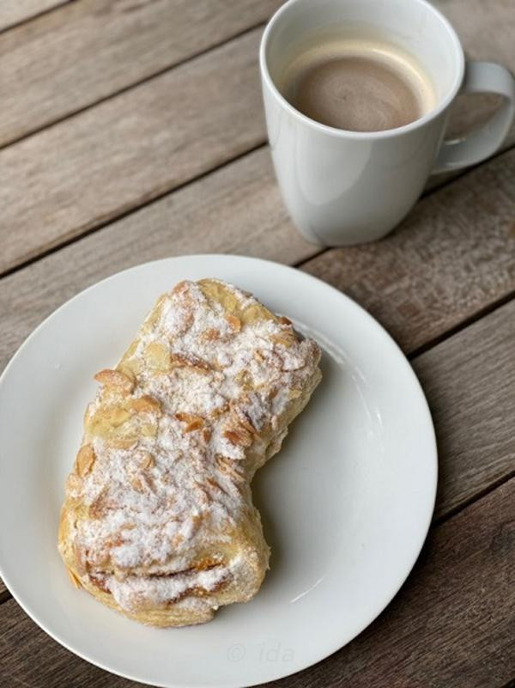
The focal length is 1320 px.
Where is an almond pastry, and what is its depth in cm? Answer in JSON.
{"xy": [184, 457], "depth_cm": 57.1}
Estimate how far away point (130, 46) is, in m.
0.75
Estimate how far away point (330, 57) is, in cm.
67.0
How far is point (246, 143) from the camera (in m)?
0.73
